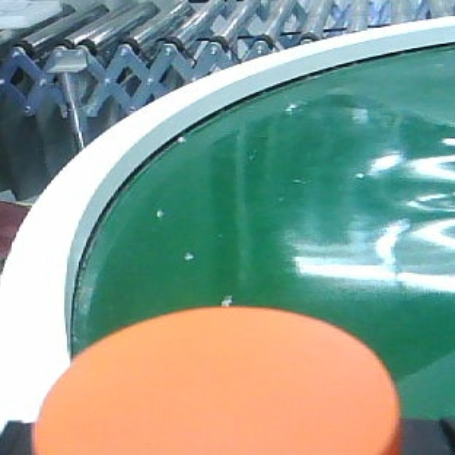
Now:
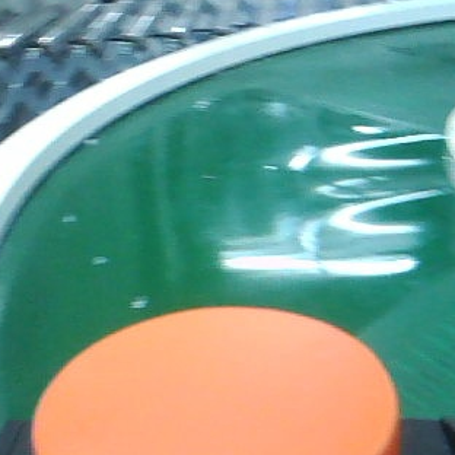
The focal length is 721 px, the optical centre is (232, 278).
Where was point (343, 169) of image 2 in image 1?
[431, 181]
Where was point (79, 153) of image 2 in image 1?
[169, 150]
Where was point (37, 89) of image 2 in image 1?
[128, 85]
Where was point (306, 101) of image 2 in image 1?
[395, 109]
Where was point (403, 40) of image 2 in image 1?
out of view
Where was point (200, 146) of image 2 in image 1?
[287, 150]
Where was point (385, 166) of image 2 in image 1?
out of view
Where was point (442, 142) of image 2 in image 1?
out of view
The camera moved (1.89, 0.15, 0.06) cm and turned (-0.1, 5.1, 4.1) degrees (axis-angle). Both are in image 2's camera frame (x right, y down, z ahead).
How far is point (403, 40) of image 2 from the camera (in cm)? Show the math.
Match in image 1: out of view, so can't triangulate
Depth ≈ 132.4 cm
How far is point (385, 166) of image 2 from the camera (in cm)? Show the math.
Match in image 1: out of view, so can't triangulate
Depth ≈ 85.4 cm
